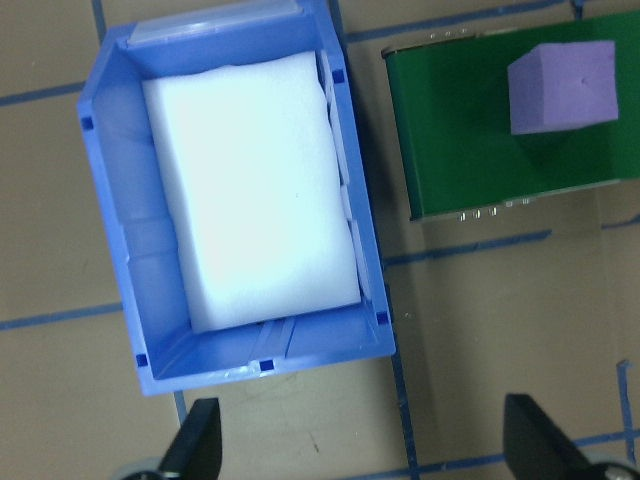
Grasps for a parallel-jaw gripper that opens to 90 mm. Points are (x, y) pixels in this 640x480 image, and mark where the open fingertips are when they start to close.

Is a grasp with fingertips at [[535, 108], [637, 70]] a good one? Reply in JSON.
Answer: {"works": false, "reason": "finger_hits_object"}

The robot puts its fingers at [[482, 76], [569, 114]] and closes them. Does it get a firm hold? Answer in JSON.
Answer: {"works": false, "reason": "finger_hits_object"}

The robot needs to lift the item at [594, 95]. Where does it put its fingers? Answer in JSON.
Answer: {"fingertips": [[562, 144], [564, 37]]}

